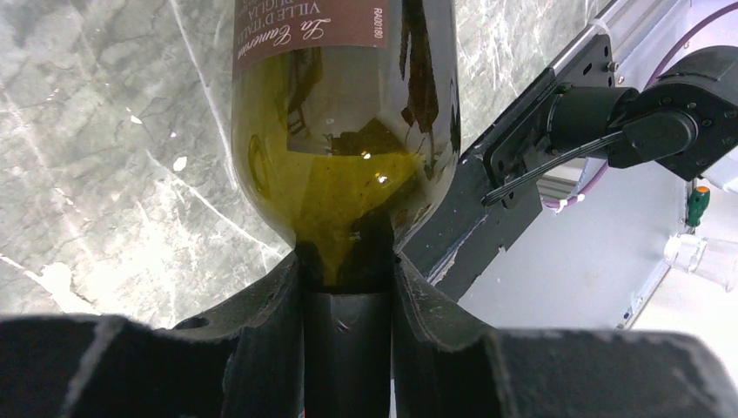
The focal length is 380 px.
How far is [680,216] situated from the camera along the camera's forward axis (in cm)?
67.2

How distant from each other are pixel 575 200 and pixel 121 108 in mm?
432

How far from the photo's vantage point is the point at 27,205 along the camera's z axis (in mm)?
169

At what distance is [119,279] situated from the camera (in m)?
0.198

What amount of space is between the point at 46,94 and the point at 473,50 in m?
0.269

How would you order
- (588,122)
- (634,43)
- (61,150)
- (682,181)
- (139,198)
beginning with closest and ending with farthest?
1. (61,150)
2. (139,198)
3. (588,122)
4. (634,43)
5. (682,181)

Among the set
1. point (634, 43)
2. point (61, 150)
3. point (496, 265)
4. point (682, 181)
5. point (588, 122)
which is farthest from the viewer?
point (682, 181)

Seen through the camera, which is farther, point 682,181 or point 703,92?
point 682,181

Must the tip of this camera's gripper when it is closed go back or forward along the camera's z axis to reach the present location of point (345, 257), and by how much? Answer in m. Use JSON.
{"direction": "back", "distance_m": 0.039}

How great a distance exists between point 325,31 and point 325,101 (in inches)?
0.66

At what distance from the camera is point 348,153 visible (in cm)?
9.6

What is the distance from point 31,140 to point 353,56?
0.161 metres

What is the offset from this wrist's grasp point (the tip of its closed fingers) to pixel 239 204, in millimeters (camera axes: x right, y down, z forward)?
(-70, -22, 73)

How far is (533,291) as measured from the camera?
1.449ft

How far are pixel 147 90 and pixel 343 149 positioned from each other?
0.460 ft

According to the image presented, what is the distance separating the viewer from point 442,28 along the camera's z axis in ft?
0.360

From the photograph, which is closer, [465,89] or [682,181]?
[465,89]

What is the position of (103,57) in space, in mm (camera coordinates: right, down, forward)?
(-121, -70, 170)

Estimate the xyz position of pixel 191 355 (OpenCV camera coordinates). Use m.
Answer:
(-0.022, 0.018, 0.045)

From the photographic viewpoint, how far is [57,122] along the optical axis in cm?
16.7

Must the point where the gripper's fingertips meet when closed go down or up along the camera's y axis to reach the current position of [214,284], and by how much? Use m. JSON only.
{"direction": "down", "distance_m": 0.027}

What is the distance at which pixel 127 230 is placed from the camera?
0.635 ft

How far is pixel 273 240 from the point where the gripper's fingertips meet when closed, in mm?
107

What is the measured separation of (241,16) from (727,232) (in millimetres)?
894

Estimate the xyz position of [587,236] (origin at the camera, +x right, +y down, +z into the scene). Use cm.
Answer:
(28.5, 3.3, 48.4)

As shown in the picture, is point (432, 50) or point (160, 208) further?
point (160, 208)

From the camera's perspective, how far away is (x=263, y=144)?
0.328 feet
